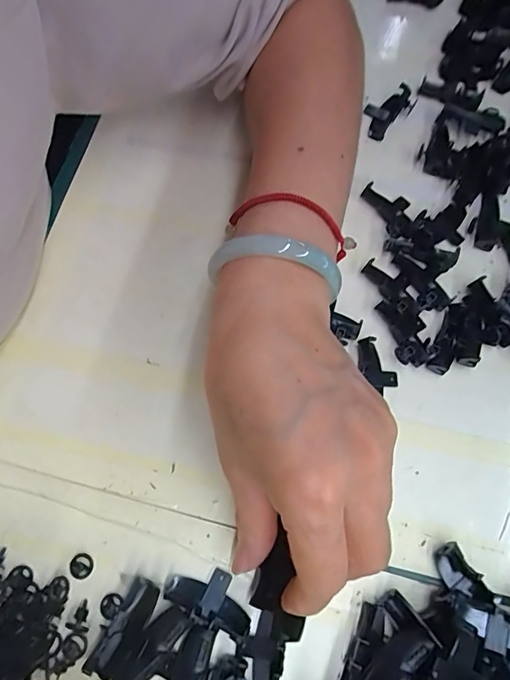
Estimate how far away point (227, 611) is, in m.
0.21
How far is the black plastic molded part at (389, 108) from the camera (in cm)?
30.9
